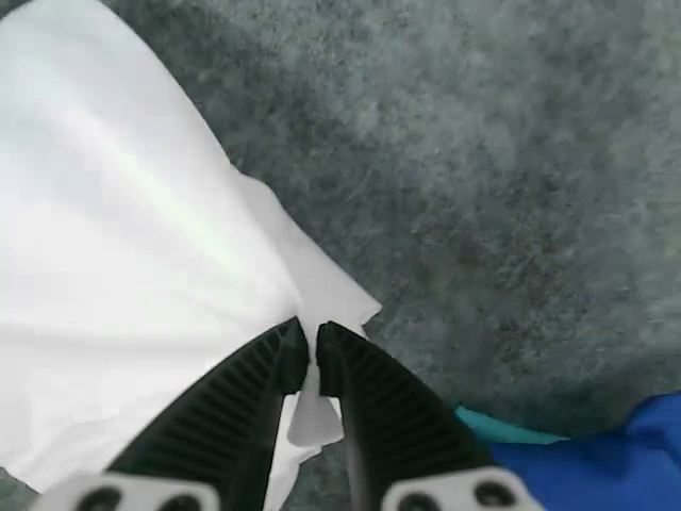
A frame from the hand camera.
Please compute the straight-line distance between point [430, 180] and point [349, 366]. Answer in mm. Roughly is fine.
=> Approximately 116 millimeters
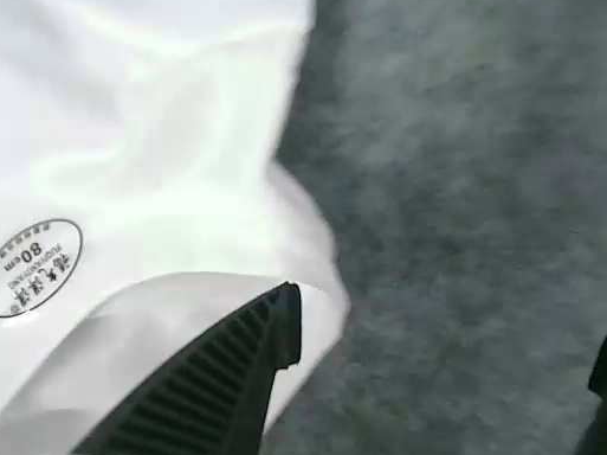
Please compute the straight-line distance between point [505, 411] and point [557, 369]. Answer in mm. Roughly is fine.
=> Approximately 25 millimeters
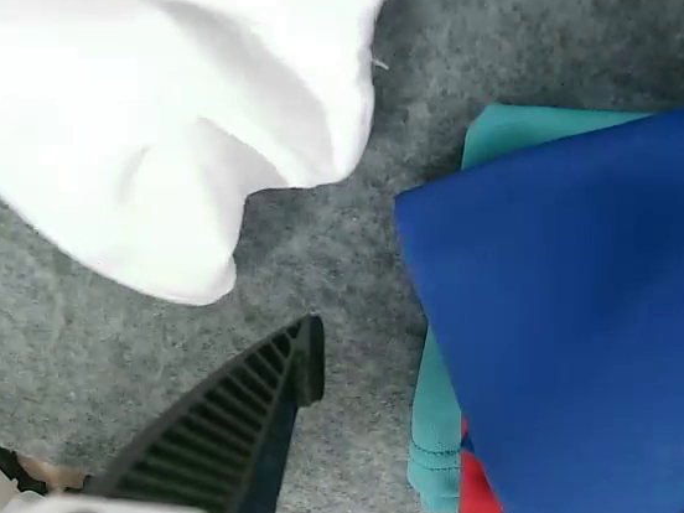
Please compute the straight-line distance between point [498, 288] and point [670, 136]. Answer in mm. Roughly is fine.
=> Approximately 50 millimeters
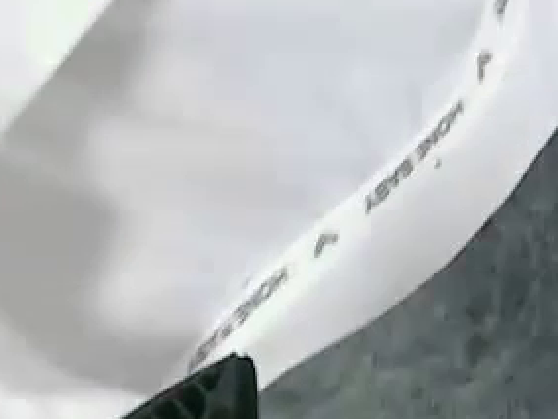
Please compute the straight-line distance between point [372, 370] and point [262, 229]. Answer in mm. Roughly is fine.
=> Approximately 41 millimeters
